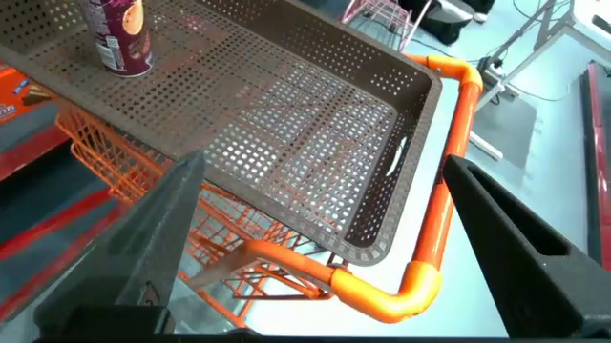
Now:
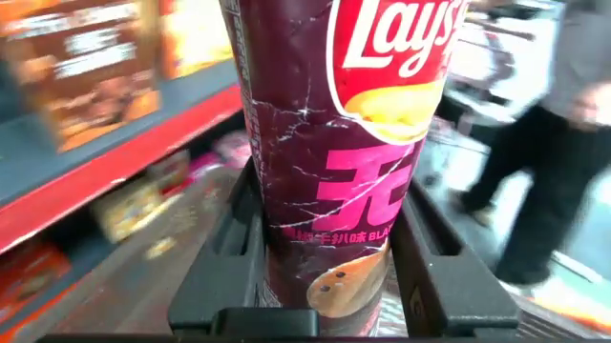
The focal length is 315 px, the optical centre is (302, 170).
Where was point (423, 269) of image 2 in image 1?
on the gripper
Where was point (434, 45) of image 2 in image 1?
out of view
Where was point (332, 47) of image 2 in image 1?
out of view
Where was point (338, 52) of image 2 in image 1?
out of view
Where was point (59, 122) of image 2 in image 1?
out of view
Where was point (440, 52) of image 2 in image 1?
out of view
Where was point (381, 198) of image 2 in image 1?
out of view
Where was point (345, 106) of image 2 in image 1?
out of view
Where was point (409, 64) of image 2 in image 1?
out of view
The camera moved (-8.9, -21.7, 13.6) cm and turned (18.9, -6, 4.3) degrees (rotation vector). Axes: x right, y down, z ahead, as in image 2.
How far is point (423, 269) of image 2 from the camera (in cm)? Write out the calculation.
In image 1: it moves with the camera, so can't triangulate
Depth ≈ 7.7 cm
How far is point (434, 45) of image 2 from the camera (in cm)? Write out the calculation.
In image 1: out of view, so can't triangulate
Depth ≈ 5.7 cm
